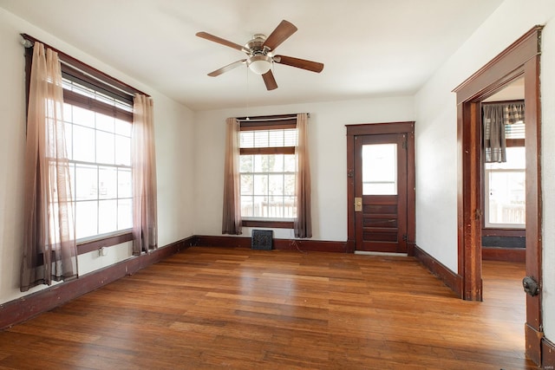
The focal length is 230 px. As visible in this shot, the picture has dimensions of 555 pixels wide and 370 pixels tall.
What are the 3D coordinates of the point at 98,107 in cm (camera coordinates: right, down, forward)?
(-213, -93, 277)

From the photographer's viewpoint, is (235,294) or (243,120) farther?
(243,120)

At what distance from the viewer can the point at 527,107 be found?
5.41 feet

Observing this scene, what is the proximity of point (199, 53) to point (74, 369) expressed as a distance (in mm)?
2915

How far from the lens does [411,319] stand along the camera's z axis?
2062 millimetres

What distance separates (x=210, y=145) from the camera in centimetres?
468

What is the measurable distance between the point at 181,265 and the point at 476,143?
4016 millimetres

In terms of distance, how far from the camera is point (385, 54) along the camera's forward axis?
265 centimetres

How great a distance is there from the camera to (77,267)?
2.34 m

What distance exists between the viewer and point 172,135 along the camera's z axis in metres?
4.08

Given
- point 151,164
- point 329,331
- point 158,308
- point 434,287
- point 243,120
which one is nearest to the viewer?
point 329,331

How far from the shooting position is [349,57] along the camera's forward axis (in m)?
2.72

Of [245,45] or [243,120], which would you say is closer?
[245,45]

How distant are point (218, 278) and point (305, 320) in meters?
1.38

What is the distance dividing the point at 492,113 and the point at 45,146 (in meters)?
5.80

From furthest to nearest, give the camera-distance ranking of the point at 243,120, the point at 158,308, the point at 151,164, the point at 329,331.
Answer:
1. the point at 243,120
2. the point at 151,164
3. the point at 158,308
4. the point at 329,331

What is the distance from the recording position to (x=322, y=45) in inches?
97.2

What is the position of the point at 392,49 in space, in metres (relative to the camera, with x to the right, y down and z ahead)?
(1.26, -1.49, 2.56)

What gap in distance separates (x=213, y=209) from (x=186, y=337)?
2988 millimetres

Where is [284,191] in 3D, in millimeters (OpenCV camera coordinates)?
(123, 115, 4418)

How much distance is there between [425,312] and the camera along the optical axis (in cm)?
218

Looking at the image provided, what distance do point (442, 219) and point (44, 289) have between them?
14.4ft

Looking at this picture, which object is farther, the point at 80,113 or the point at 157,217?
the point at 157,217
